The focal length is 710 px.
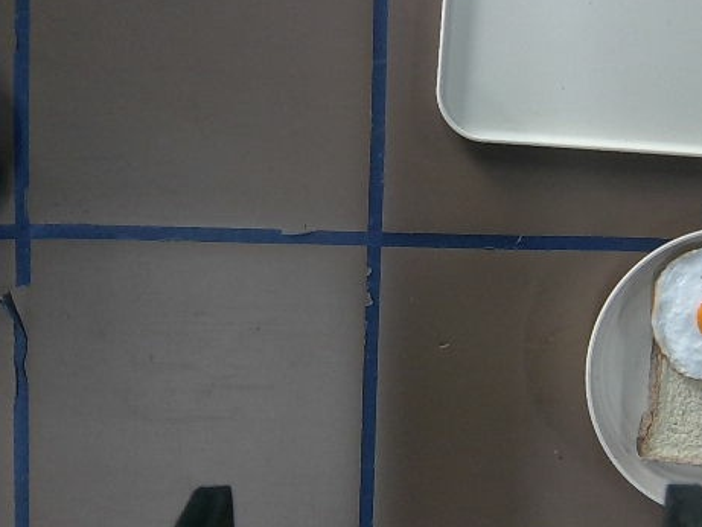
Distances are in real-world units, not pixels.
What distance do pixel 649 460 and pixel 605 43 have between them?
0.288 metres

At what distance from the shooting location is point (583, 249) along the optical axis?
0.482 m

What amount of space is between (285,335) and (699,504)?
0.378 meters

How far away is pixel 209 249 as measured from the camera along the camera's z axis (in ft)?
1.606

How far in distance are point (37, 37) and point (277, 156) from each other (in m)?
0.179

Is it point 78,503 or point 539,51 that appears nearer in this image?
point 539,51

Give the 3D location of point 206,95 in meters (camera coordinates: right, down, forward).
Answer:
(-0.098, -0.114, 0.482)

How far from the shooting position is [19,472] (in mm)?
503

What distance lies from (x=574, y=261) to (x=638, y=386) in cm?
9.6

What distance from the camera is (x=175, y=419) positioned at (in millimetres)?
498

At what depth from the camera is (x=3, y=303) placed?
49.5 cm

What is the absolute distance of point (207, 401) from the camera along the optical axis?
497mm

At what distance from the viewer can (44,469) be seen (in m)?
0.503

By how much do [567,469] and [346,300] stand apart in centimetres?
19.6

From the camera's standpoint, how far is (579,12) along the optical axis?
1.542 ft

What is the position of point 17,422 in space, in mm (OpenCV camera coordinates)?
(-229, 110, 501)

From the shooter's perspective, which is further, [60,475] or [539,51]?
[60,475]

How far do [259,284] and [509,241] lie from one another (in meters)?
0.175

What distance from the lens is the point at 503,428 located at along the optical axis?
492 mm

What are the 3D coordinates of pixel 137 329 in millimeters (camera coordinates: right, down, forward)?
(-146, 45, 494)
